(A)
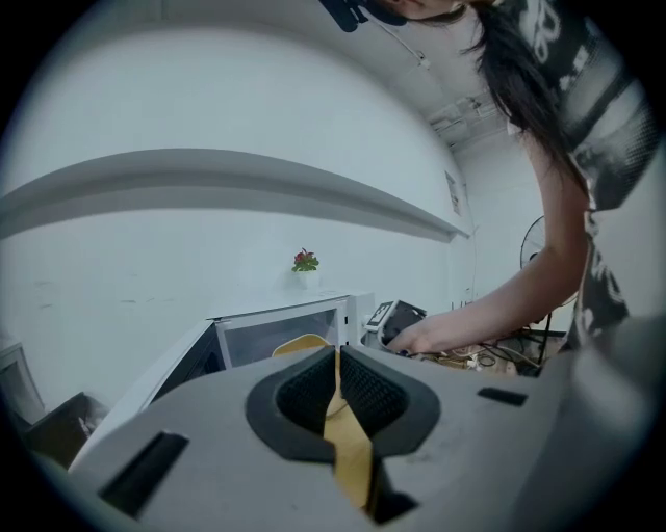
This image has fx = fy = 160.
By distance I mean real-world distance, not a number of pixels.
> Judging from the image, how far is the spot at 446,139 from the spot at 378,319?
330 cm
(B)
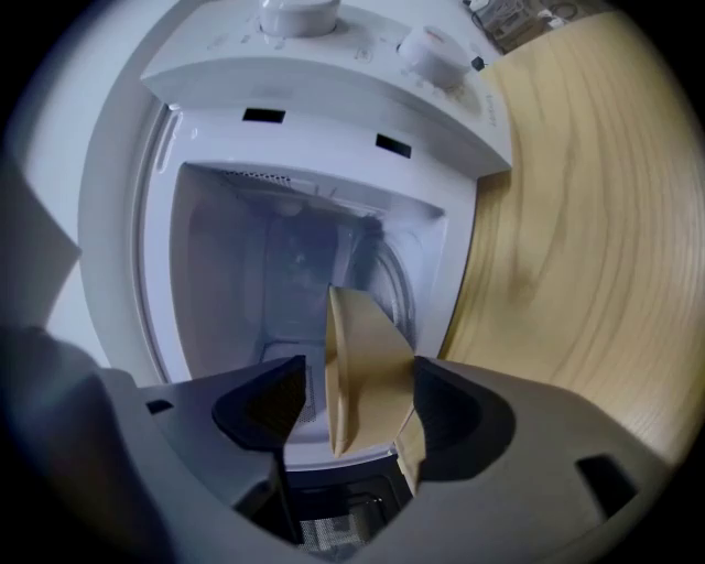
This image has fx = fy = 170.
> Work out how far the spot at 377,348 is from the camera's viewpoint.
10 cm
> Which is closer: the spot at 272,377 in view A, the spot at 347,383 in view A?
the spot at 272,377 in view A
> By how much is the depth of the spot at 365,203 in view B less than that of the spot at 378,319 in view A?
12 cm
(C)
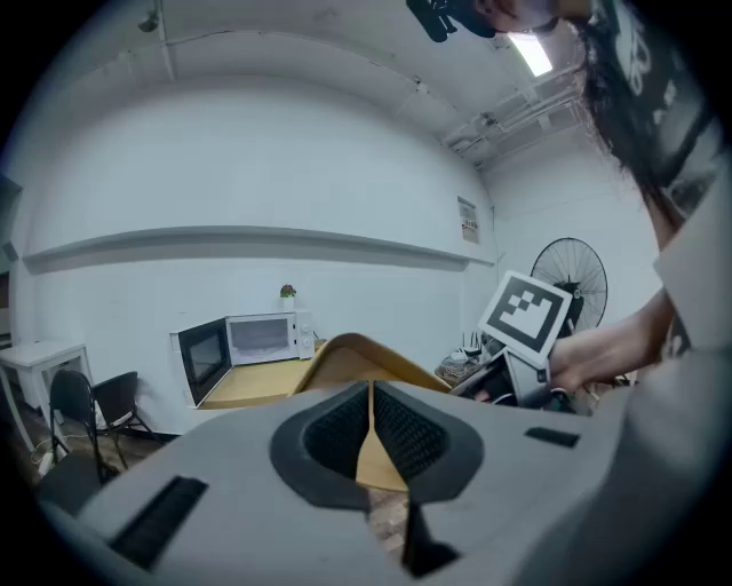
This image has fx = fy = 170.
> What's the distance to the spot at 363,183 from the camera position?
123 cm
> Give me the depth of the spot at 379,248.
145 cm
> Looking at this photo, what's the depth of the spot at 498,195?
209 cm
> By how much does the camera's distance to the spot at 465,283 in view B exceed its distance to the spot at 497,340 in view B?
4 cm
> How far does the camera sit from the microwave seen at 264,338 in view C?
78 cm
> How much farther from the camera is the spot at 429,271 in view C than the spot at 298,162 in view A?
117 cm
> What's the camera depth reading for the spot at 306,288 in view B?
36 cm
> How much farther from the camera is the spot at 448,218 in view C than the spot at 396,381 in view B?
160 cm
